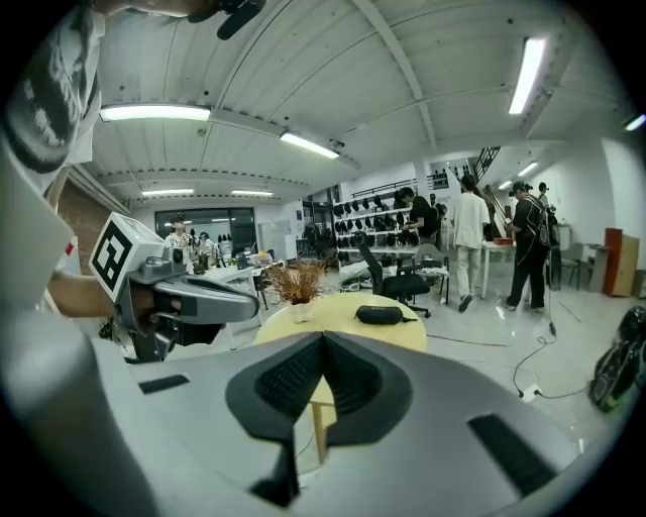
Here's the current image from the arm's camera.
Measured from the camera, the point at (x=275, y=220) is 4.99 m away.
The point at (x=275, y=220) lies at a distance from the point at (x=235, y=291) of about 5.21 m.
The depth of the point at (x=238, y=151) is 2.34 m.
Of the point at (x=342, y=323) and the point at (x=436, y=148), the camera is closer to the point at (x=342, y=323).
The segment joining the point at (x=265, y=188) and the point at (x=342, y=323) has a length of 4.45 m.
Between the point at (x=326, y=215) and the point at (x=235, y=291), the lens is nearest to the point at (x=235, y=291).
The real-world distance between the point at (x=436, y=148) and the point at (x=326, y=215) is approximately 3.60 m.
